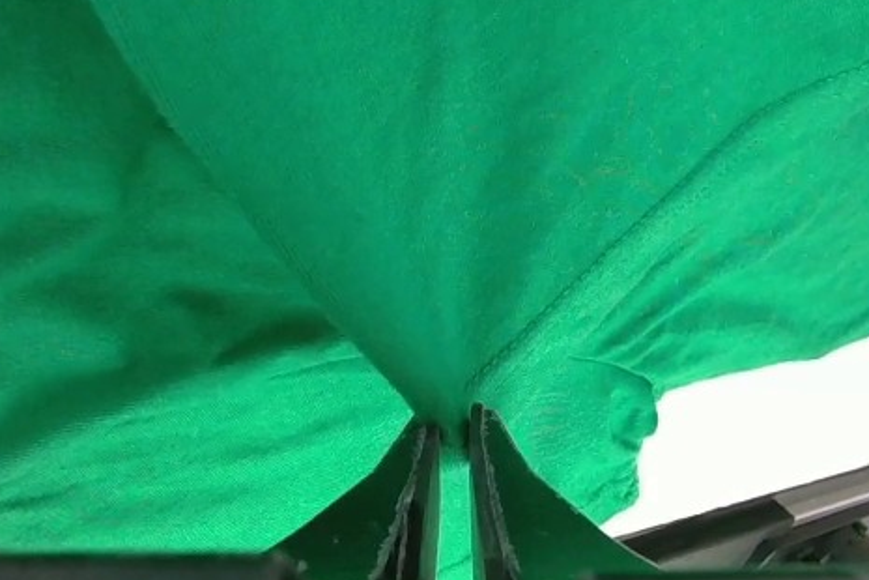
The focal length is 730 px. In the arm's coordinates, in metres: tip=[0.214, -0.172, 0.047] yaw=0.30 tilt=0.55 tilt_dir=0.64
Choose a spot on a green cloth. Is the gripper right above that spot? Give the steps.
Green cloth: at (238, 176)
Spot straight below the gripper: (450, 429)
Error right in the image ≈ -0.025 m
Error up in the image ≈ 0.051 m
Image right, in the arm's axes = (cos(yaw), sin(yaw)) = (cos(0.30), sin(0.30)) = (0.955, 0.296)
Image up, in the arm's axes = (-sin(yaw), cos(yaw)) = (-0.296, 0.955)
Move = error right × image right + error up × image up = -0.025 × (0.955, 0.296) + 0.051 × (-0.296, 0.955) = (-0.039, 0.041) m
Goal = tip + move = (0.214, -0.172) + (-0.039, 0.041) = (0.175, -0.131) m
Length of the move = √((-0.039)² + 0.041²) = 0.057 m
Lined up (within 0.02 m)? 0.057 ≥ 0.02, so no
